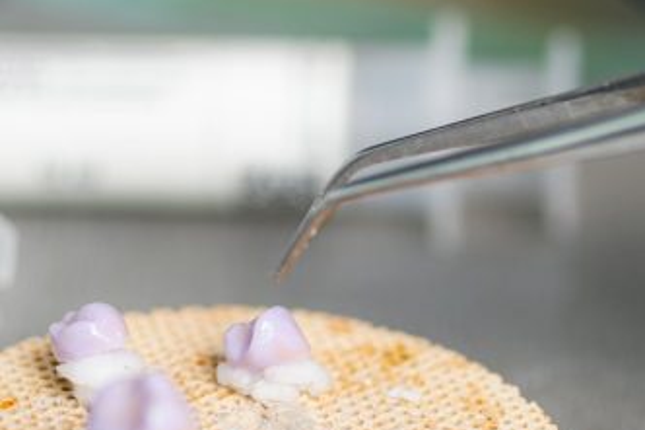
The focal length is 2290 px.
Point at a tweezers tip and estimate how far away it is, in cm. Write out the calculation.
Location: (304, 236)
Opposite edges: (276, 281), (325, 203)
Span in pixels = sqrt((325 - 276)^2 + (281 - 203)^2) = 92 px
Actual span: about 1.0 cm
Distance from the camera = focal length * actual span / span in pixels = 2290 * 1.0 / 92 = 24.9 cm
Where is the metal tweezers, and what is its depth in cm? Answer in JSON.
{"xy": [566, 131], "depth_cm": 22.1}
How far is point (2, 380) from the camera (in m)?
0.237
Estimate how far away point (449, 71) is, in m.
0.341
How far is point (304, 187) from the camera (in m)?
0.329
